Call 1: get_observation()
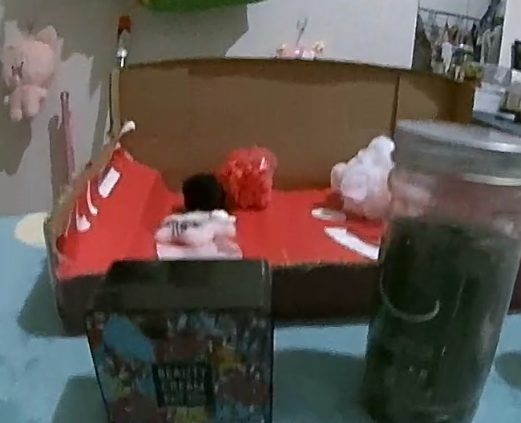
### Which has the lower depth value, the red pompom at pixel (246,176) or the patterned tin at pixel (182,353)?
patterned tin

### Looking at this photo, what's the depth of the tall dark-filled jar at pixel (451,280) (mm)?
164

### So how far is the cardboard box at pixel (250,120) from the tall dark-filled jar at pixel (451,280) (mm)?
357

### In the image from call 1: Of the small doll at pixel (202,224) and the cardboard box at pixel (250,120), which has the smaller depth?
small doll

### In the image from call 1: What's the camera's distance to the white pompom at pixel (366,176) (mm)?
428

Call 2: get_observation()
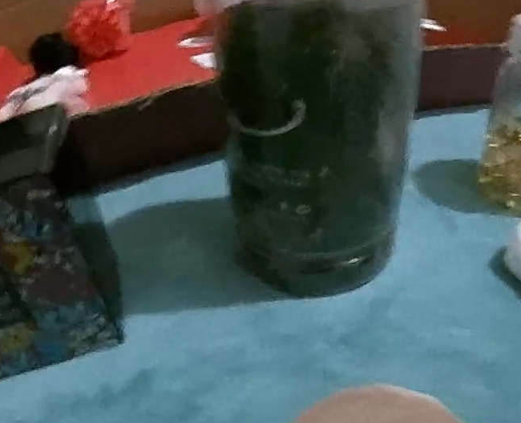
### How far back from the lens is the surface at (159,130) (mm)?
208

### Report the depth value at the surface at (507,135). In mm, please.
178

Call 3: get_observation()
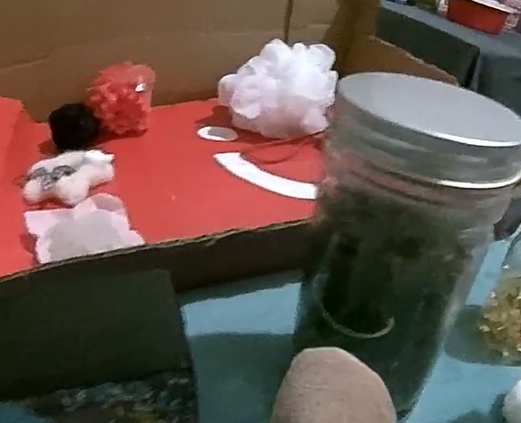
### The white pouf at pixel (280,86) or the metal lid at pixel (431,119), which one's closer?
metal lid

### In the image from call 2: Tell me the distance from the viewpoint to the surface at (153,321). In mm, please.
152

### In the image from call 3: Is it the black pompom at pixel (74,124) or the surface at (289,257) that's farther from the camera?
black pompom at pixel (74,124)

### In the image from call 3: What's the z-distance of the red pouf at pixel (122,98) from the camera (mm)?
354

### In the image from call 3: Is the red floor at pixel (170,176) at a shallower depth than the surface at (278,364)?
no

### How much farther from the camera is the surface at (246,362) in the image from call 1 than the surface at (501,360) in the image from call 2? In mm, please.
42

